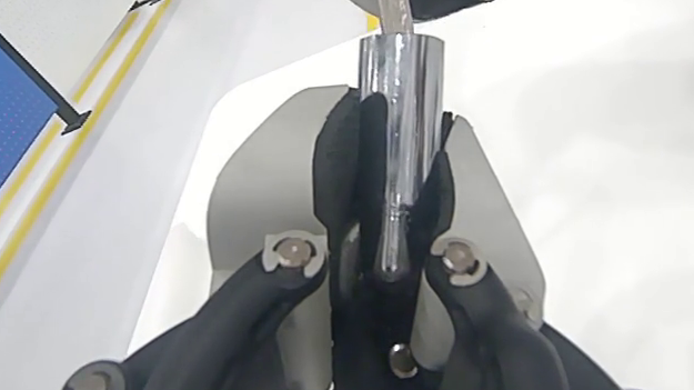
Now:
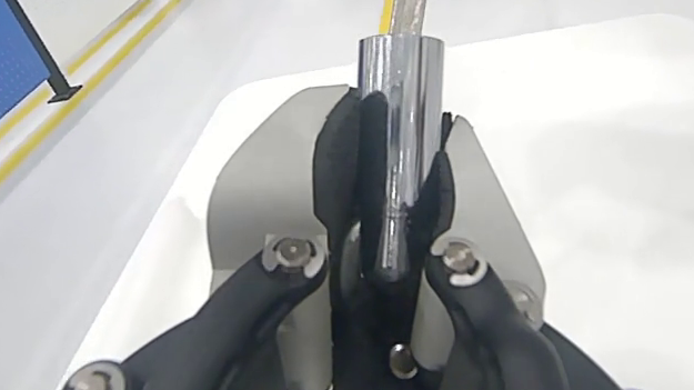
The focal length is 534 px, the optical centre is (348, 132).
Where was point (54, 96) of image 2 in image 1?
[67, 126]
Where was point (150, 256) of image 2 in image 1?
[162, 288]
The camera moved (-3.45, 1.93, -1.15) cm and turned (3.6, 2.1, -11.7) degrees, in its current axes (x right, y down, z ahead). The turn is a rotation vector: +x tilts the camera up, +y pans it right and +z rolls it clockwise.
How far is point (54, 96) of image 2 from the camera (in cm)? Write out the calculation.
Match in image 1: (67, 126)
Lens distortion: small
With the camera's turn undone = (67, 126) rotated by (-3.6, -2.1, 11.7) degrees = (46, 100)
Parallax in x = 46 − 54 = -8 px, too small to triangulate
Estimated depth ≈ 274.7 cm
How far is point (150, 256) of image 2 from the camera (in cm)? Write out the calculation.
Match in image 1: (162, 288)
Lens distortion: small
With the camera's turn undone = (162, 288) rotated by (-3.6, -2.1, 11.7) degrees = (104, 283)
Parallax in x = 104 − 150 = -46 px
Pixels from centre = 104 − 348 = -244 px
Depth = (focal length × move right − pixels from centre × move ahead) / parallax = (534 × (-3.45) − (-244) × (-1.15)) / (-46) = (-1842.3 − 280.6) / (-46) = -2122.9 / (-46) = 46.1 cm
